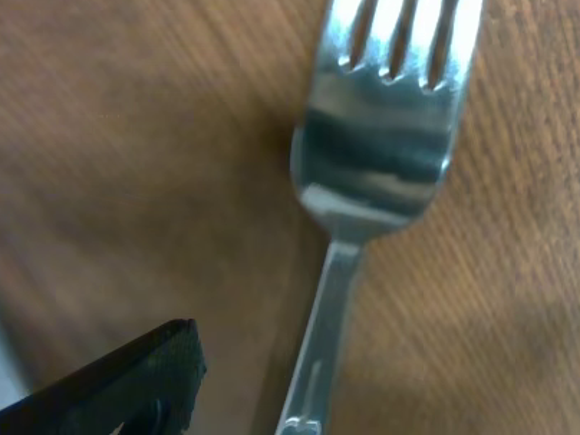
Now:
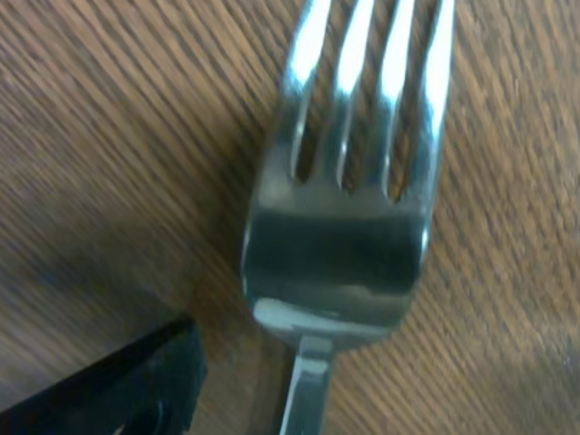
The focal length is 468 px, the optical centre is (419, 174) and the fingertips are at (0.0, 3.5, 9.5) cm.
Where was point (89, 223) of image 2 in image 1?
[154, 112]
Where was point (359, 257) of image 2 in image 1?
[394, 147]
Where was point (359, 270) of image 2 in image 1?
[393, 159]
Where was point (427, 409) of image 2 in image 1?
[441, 311]
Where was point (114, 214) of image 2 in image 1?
[176, 106]
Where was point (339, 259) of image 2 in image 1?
[376, 148]
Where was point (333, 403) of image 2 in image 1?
[356, 298]
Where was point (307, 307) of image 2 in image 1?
[345, 193]
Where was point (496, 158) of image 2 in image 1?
[520, 71]
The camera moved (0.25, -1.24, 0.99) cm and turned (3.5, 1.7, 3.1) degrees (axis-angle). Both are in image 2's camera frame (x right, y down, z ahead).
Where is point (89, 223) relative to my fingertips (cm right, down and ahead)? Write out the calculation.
In image 1: (154, 112)
Lens distortion: small
With the camera's turn undone = (154, 112) rotated by (-3.5, -1.7, -3.1) degrees = (135, 155)
Disparity in y = 155 - 223 = -68 px
Pixels from centre = 155 - 174 = -19 px
Depth = (focal length * move down - pixels from centre * move ahead) / disparity = (468 * (-1.24) - (-19) * 0.99) / (-68) = (-580.32 - (-18.81)) / (-68) = -561.51 / (-68) = 8.3 cm
Right of the camera = (x - centre x) * depth / focal length = (89 - 419) * 8.3 / 468 = -5.9 cm
Down from the camera = (y - centre y) * depth / focal length = (223 - 174) * 8.3 / 468 = 0.9 cm
Offset = (right, down, depth) - fingertips = (-5.9, 0.9, 8.3) - (0.0, 3.5, 9.5) = (-5.9, -2.6, -1.2) cm
Is that point where the fingertips would close? no
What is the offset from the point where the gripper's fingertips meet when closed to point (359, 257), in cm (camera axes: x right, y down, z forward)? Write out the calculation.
In image 1: (394, 147)
Lens distortion: small
With the camera's turn undone = (394, 147) rotated by (-3.5, -1.7, -3.1) degrees = (379, 177)
Disparity in y = 177 - 257 = -80 px
Pixels from centre = 177 - 174 = 3 px
Depth = (focal length * move down - pixels from centre * move ahead) / disparity = (468 * (-1.24) - 3 * 0.99) / (-80) = (-580.32 - 2.97) / (-80) = -583.29 / (-80) = 7.3 cm
Right of the camera = (x - centre x) * depth / focal length = (359 - 419) * 7.3 / 468 = -0.9 cm
Down from the camera = (y - centre y) * depth / focal length = (257 - 174) * 7.3 / 468 = 1.3 cm
Offset = (right, down, depth) - fingertips = (-0.9, 1.3, 7.3) - (0.0, 3.5, 9.5) = (-0.9, -2.2, -2.2) cm
Is that point where the fingertips would close? no
